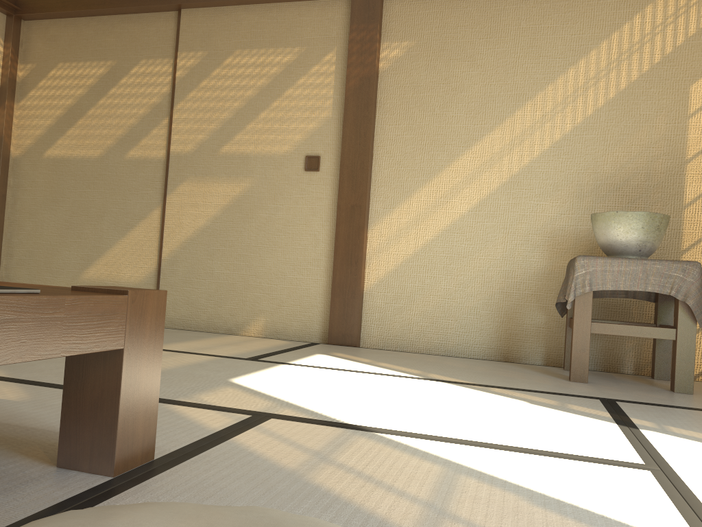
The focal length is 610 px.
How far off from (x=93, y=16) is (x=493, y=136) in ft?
10.1

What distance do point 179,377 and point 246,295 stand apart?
1.81 metres

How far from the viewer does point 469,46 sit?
3696 millimetres

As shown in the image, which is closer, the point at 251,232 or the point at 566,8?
the point at 566,8

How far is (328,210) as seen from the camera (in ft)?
12.8

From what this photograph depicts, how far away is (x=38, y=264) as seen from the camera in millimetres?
4528

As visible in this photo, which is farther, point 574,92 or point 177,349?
point 574,92

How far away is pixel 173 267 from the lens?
4189mm

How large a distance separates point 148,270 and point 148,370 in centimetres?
322

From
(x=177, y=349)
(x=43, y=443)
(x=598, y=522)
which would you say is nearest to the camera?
(x=598, y=522)

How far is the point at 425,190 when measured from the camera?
12.2 feet

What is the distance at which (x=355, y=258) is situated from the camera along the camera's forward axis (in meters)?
3.75

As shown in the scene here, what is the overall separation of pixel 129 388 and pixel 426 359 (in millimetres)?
2343

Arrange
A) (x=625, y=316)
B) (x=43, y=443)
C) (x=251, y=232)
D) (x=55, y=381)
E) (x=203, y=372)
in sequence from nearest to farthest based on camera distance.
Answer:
(x=43, y=443) < (x=55, y=381) < (x=203, y=372) < (x=625, y=316) < (x=251, y=232)

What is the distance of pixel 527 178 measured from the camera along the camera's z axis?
3.57m

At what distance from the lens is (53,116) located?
4.56 m

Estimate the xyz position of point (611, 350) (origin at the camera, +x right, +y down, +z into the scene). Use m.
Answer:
(1.46, 0.48, 3.40)

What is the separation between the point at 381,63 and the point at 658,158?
68.0 inches

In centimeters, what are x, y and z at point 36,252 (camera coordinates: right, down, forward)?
(-235, -8, 454)

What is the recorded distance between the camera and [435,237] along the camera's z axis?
3.70 m

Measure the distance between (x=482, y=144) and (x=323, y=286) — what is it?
1.31 meters

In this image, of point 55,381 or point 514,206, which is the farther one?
point 514,206

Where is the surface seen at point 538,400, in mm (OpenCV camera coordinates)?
(702, 512, 2276)
